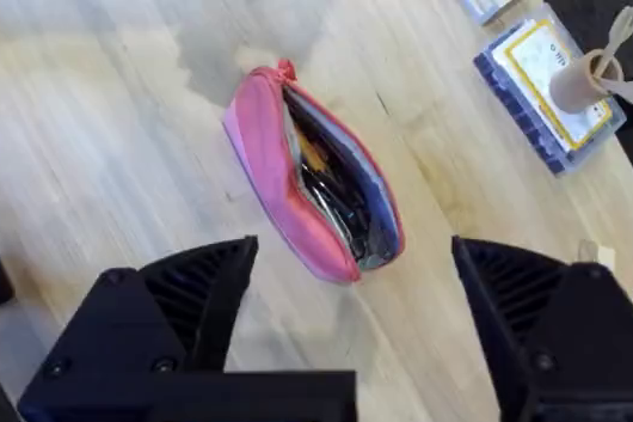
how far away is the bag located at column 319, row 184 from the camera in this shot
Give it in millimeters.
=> 434 mm.
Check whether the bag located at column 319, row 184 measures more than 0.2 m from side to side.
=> no
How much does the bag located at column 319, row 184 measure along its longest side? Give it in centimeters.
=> I'd guess 22.5 cm.
